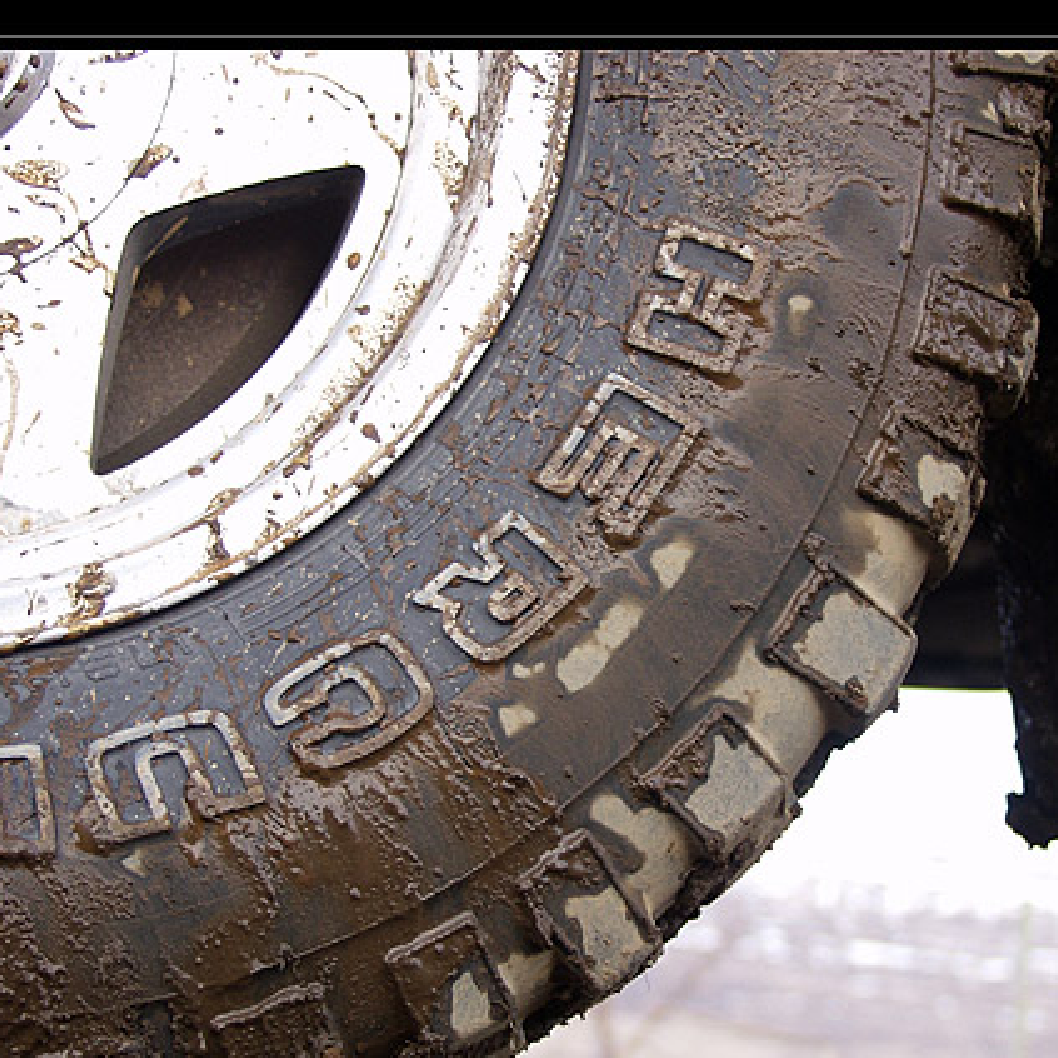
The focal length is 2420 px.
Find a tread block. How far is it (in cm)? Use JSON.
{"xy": [844, 644], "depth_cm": 81.3}
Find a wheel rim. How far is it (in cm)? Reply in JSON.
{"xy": [93, 256], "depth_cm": 86.2}
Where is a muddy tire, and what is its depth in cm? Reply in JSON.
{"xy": [463, 654], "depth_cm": 79.1}
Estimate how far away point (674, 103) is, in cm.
85.6
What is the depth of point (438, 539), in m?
0.808
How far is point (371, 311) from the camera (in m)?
0.844
